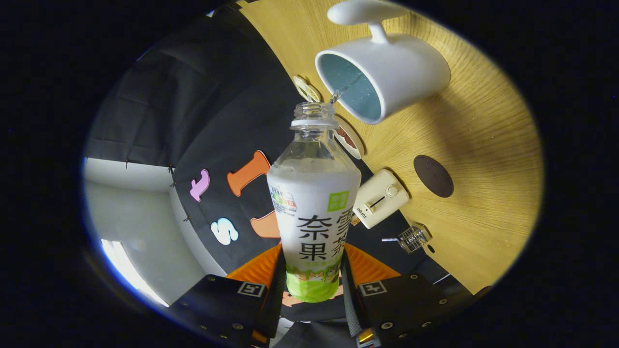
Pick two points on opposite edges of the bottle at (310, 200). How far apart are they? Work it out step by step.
Real span ≈ 4.9 cm
Edges: (270, 192), (351, 210)
Span in pixels = √((351 − 270)² + (210 − 192)²) = 83 px
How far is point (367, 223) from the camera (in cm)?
37.4
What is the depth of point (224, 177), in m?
0.884
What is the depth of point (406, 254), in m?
0.620
